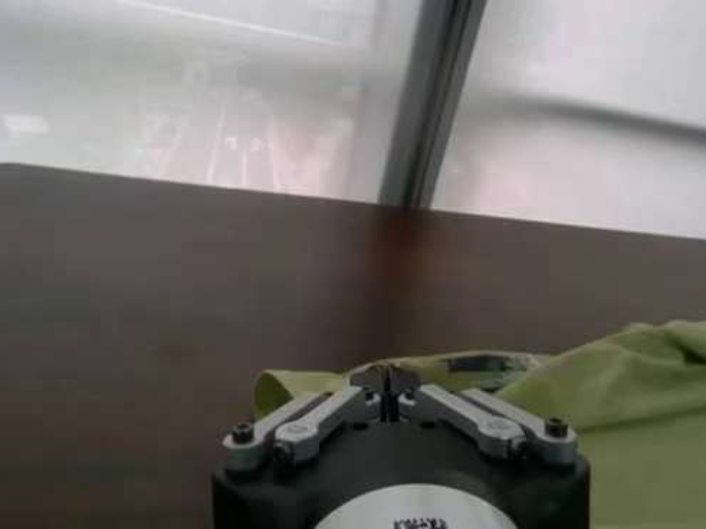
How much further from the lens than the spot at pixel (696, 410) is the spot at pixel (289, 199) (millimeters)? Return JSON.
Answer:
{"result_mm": 244}
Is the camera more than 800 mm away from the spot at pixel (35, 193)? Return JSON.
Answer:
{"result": false}
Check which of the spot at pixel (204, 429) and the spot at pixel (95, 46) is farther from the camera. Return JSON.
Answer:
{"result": "spot at pixel (95, 46)"}
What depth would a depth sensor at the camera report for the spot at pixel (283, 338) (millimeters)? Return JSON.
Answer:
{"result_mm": 361}
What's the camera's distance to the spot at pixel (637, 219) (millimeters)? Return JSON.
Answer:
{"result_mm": 952}
